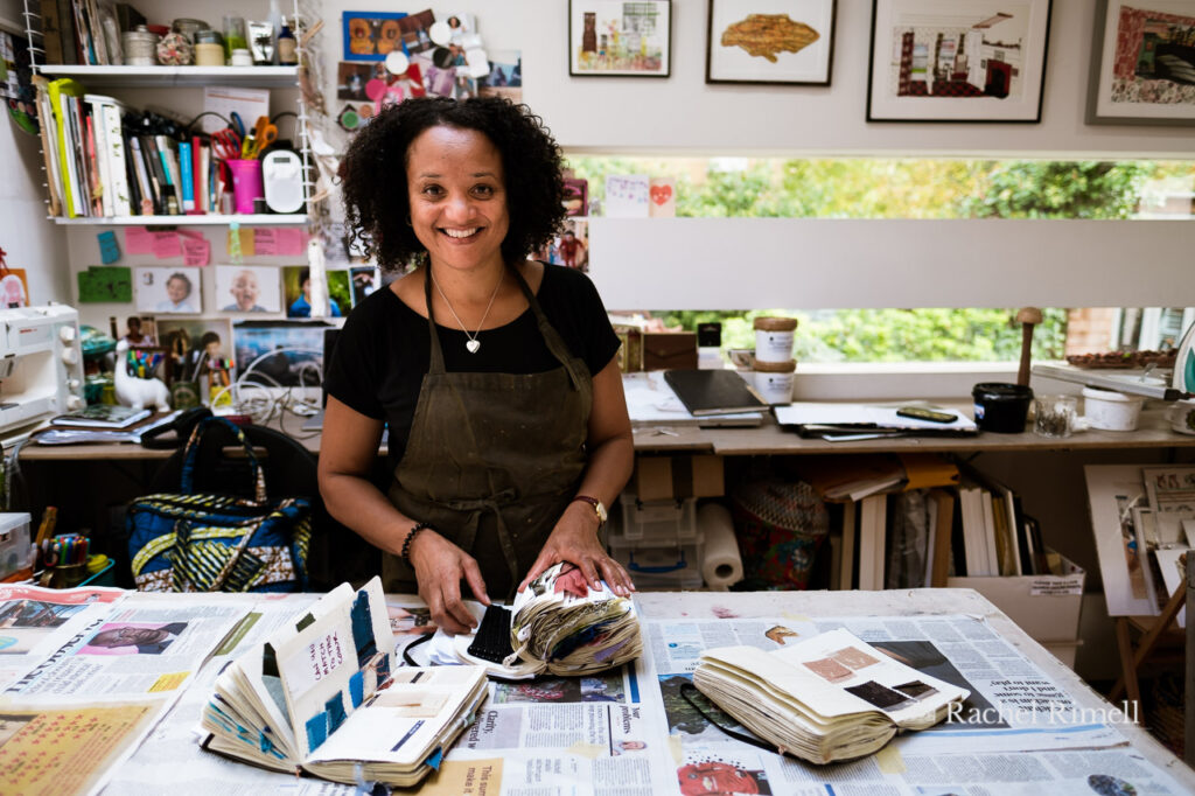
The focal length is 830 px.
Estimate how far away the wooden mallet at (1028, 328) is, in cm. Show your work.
Edge pixels: (1029, 306), (1029, 385)
Real span ~ 26.8 cm
Apparent span = 385 - 306 = 79 px
Depth = focal length * real span / apparent span = 830 * 26.8 / 79 = 281.6 cm
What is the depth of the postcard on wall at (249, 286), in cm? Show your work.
Edge pixels: (216, 289), (282, 289)
Real span ~ 24.8 cm
Apparent span = 282 - 216 = 66 px
Depth = focal length * real span / apparent span = 830 * 24.8 / 66 = 311.9 cm
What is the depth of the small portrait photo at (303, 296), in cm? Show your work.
Edge pixels: (285, 291), (348, 291)
Real span ~ 23.7 cm
Apparent span = 348 - 285 = 63 px
Depth = focal length * real span / apparent span = 830 * 23.7 / 63 = 312.2 cm
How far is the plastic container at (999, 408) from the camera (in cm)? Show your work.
Edge pixels: (972, 396), (1033, 396)
Real span ~ 19.3 cm
Apparent span = 1033 - 972 = 61 px
Depth = focal length * real span / apparent span = 830 * 19.3 / 61 = 262.6 cm
